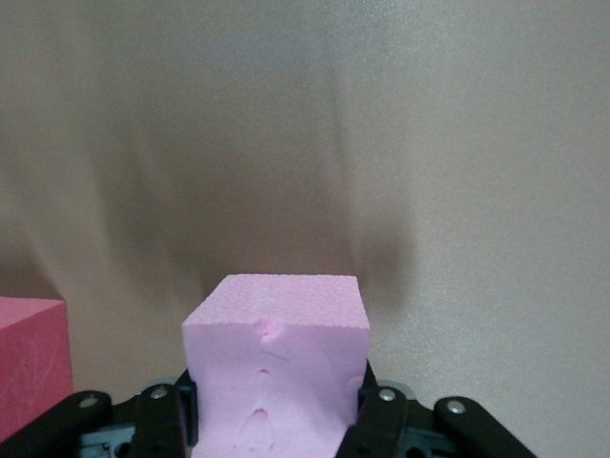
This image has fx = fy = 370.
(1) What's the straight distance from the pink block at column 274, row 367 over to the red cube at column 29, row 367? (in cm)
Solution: approximately 13.1 centimetres
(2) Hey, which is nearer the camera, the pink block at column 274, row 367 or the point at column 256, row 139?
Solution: the pink block at column 274, row 367
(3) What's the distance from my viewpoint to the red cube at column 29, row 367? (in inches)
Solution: approximately 6.6 inches
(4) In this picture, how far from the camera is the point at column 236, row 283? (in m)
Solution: approximately 0.152 metres
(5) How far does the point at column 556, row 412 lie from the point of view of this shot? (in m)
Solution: approximately 0.168 metres
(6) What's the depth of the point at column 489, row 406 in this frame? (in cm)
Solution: approximately 17.2 centimetres
